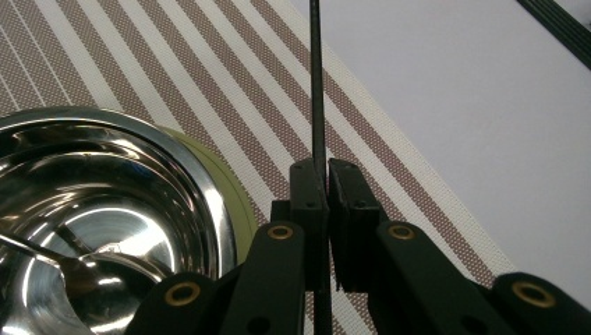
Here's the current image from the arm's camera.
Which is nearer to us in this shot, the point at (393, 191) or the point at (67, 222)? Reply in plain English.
The point at (67, 222) is closer to the camera.
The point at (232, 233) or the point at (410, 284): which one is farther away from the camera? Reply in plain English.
The point at (232, 233), by depth.
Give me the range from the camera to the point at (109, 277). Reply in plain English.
I'd estimate 0.134 m.
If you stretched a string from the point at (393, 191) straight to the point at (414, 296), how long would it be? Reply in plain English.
Roughly 0.139 m.
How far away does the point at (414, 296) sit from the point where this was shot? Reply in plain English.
It's roughly 0.053 m from the lens.
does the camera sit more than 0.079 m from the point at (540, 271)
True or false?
true
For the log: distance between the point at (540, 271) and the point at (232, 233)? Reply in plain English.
I get 0.188 m.
